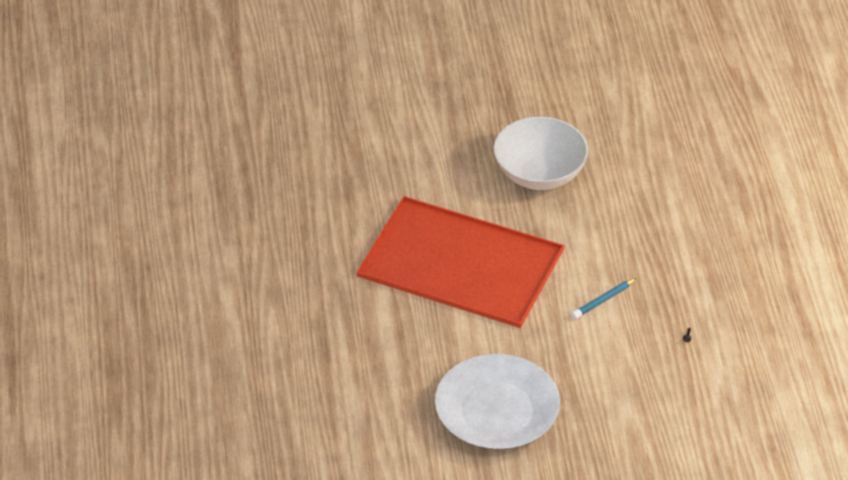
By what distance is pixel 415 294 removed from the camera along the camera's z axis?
455.5 cm

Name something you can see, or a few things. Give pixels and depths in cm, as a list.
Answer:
- marker (601, 299): 453.5 cm
- tray (461, 261): 460.8 cm

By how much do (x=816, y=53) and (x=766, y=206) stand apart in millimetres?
423

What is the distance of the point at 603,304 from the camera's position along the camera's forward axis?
4.543 meters

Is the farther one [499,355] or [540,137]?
[540,137]

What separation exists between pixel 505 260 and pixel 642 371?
0.334 meters

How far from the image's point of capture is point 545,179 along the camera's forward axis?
4748 millimetres

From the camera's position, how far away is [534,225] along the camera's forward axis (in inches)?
183.99

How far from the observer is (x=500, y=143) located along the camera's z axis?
4752 millimetres

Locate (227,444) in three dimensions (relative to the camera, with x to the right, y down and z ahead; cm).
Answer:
(-31.6, 32.9, 432.4)

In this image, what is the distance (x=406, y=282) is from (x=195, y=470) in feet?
1.740

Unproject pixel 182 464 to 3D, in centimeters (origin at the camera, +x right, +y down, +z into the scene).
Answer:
(-38.6, 35.9, 429.5)

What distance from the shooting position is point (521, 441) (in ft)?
14.122

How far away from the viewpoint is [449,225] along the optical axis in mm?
4668

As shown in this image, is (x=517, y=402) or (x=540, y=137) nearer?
(x=517, y=402)

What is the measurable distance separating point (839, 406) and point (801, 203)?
470mm

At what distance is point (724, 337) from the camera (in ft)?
14.734
